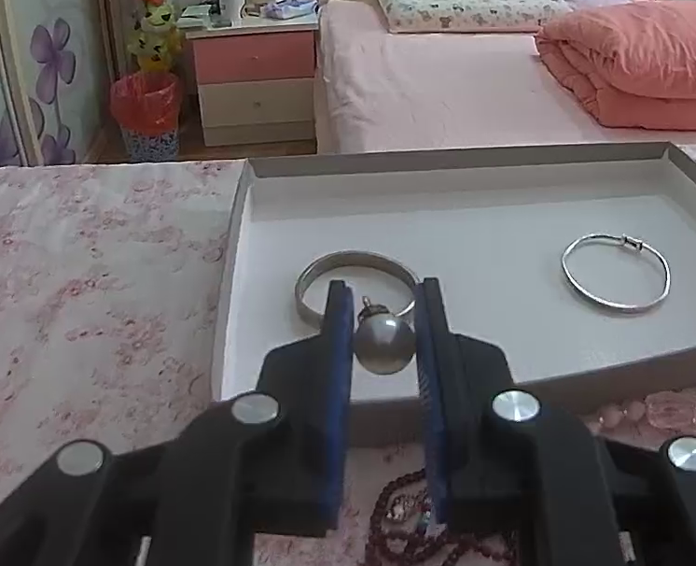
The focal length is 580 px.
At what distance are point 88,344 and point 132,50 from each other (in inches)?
78.74

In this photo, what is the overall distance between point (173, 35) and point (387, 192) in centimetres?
185.7

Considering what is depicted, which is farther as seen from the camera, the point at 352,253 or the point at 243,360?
the point at 352,253

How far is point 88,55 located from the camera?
6.077ft

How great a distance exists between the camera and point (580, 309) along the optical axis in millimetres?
299

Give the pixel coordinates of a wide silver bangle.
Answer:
[320,273]

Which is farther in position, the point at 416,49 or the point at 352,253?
the point at 416,49

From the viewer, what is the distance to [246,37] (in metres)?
1.805

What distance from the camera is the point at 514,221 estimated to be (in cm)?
36.6

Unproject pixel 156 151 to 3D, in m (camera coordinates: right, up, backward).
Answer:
(-0.686, 0.441, -1.920)

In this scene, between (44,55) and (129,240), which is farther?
(44,55)

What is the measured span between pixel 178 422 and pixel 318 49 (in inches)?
71.62

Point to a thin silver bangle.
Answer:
[616, 275]

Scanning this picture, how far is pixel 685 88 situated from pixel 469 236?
1.040 metres

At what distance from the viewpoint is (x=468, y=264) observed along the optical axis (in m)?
0.334

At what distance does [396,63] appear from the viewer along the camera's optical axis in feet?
4.844

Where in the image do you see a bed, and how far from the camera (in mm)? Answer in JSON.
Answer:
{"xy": [480, 91], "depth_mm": 1330}

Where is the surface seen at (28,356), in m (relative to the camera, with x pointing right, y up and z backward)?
(-0.171, -0.048, -0.276)

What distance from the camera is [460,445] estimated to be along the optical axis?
7.7cm

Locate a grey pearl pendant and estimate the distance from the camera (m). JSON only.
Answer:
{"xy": [383, 344], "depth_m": 0.121}

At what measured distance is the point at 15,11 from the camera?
127.8 cm
